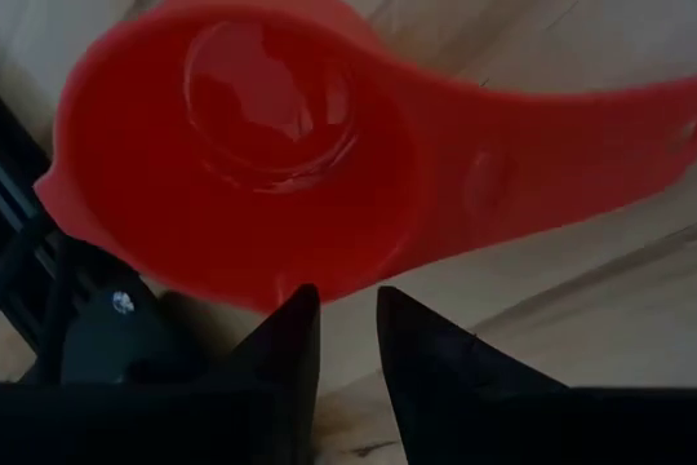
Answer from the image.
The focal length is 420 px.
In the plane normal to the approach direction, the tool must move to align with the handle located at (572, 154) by 4.5 centimeters to the right and 4.1 centimeters up.
